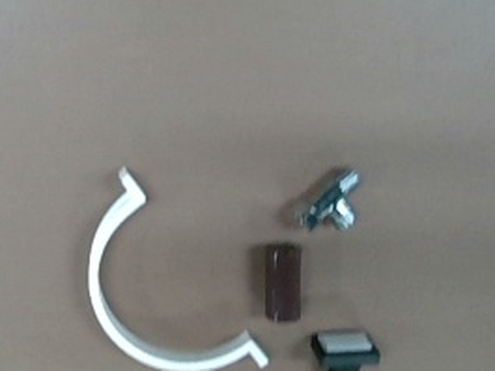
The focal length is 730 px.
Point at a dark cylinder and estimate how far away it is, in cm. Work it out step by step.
Location: (281, 256)
Opposite edges: (282, 243), (282, 321)
Apparent span = 321 − 243 = 78 px
True span ≈ 6.5 cm
Depth = focal length × true span / apparent span = 730 × 6.5 / 78 = 60.8 cm
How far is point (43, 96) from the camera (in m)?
0.571
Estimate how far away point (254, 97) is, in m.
0.584
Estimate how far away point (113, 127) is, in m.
0.579
